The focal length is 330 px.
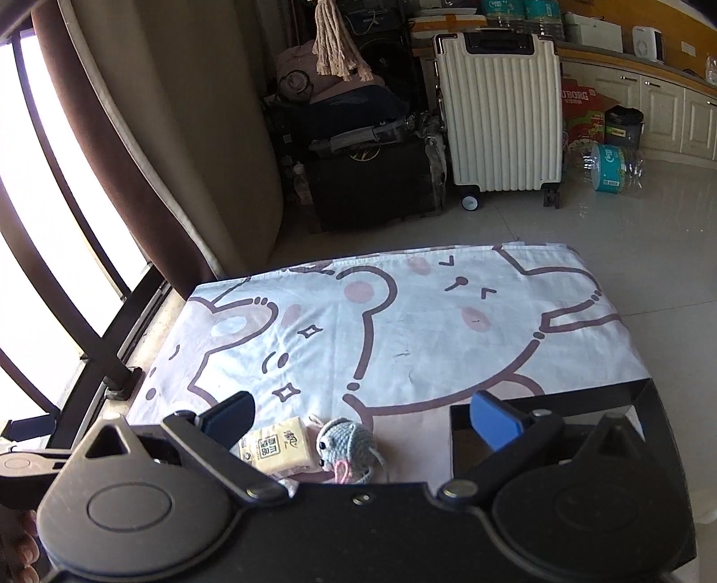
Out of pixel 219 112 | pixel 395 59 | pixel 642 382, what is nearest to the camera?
pixel 642 382

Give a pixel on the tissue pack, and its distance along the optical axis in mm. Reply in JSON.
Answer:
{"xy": [280, 446], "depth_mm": 302}

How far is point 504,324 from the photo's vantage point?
15.33 inches

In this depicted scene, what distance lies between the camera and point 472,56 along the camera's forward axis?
63.5 centimetres

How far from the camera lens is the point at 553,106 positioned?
0.68m

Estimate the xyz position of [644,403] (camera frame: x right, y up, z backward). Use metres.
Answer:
(0.259, -0.085, -0.219)

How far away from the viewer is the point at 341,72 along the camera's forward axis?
0.40 metres

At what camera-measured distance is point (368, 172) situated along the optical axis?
2.802 feet

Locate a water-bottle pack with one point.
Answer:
(612, 168)

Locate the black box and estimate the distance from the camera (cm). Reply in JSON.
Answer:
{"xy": [637, 395], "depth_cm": 22.9}

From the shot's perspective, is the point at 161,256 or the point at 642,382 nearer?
the point at 642,382

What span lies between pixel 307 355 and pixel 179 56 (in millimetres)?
673

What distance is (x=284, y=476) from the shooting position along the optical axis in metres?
0.30

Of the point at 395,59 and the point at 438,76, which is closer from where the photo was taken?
the point at 438,76

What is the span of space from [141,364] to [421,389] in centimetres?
58.5

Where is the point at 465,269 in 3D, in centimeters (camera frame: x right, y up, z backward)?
(14.8, 6.3, -47.6)

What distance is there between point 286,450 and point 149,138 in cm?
52.6

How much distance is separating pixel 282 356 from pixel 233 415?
1.096 ft

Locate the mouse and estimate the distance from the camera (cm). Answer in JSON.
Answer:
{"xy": [347, 449], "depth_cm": 26.7}

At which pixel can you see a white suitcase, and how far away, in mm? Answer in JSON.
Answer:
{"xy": [502, 121], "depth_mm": 752}

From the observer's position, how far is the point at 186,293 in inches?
25.24

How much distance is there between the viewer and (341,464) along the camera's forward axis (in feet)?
0.87
